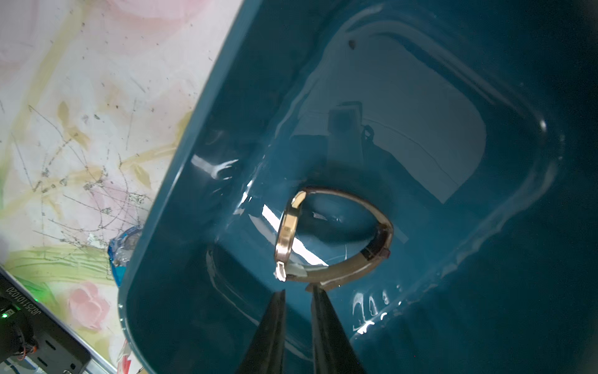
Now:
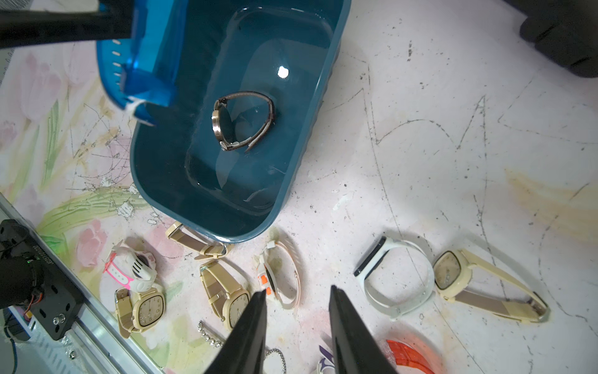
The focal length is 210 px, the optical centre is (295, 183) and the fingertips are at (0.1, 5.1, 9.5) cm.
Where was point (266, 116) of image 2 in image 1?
[369, 243]
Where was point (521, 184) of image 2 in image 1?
out of view
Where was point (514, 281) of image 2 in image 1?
out of view
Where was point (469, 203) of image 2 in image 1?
out of view
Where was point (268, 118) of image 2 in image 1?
[374, 253]
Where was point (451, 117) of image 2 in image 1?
out of view
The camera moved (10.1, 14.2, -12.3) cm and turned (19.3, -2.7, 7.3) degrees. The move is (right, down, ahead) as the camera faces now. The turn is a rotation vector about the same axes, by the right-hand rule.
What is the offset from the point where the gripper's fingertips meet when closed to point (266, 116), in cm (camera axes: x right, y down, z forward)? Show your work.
Same point in image 1: (369, 243)
Lens distortion: small
Without the rotation = (369, 243) rotated by (-19.3, 2.7, -7.3) degrees = (408, 320)
Shift in y = 320 - 116 = 204 px
Pixels from centre = 320 - 183 = 137 px
Depth = (focal length × move down - pixels from centre × move ahead) / shift = (210 × 14.2 - 137 × (-12.3)) / 204 = (2982 - (-1685.1)) / 204 = 4667.1 / 204 = 22.9 cm
Right of the camera ≈ -3.2 cm
Down from the camera ≈ -6.8 cm
From the fingertips = (right, down, depth) - fingertips = (-3.2, -6.8, 22.9) - (0.1, 5.1, 9.5) = (-3.3, -11.9, 13.4) cm
Between the fingers? no
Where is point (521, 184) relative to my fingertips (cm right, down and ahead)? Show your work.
Same point in image 1: out of view, so can't triangulate
Depth ≈ 18.3 cm
Right of the camera = (x - centre x) × depth / focal length = (521 - 295) × 18.3 / 210 = 19.7 cm
Down from the camera = (y - centre y) × depth / focal length = (184 - 183) × 18.3 / 210 = 0.1 cm
From the fingertips = (right, down, depth) - fingertips = (19.7, 0.1, 18.3) - (0.1, 5.1, 9.5) = (19.6, -5.0, 8.8) cm
Between the fingers? no
